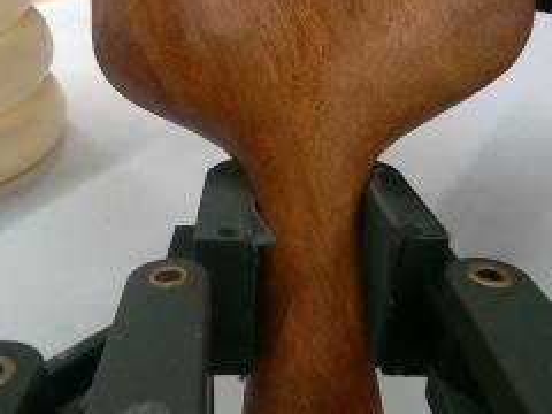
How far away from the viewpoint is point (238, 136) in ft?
0.264

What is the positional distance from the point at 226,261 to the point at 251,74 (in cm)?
2.9

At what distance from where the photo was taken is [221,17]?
0.077 m

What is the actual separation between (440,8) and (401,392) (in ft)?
0.401

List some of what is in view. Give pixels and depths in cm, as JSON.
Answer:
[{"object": "brush handle", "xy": [313, 263], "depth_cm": 7.8}]

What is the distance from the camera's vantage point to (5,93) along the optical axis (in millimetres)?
197

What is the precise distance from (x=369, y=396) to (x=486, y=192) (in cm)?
18.6

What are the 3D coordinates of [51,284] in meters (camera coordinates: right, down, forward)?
(-0.085, 0.029, 0.184)

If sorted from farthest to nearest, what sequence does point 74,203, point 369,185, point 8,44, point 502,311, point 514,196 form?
point 514,196 → point 74,203 → point 8,44 → point 369,185 → point 502,311

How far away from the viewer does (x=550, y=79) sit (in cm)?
33.3

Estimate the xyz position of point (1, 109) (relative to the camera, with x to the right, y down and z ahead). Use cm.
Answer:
(-11.4, -4.1, 20.0)

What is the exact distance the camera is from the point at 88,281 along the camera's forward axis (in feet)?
0.611

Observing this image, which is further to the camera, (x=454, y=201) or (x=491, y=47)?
(x=454, y=201)

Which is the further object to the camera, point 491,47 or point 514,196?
point 514,196

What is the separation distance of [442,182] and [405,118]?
0.170 meters

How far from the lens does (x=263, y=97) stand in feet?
0.256

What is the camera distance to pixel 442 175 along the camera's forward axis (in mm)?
250

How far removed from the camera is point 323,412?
0.078m
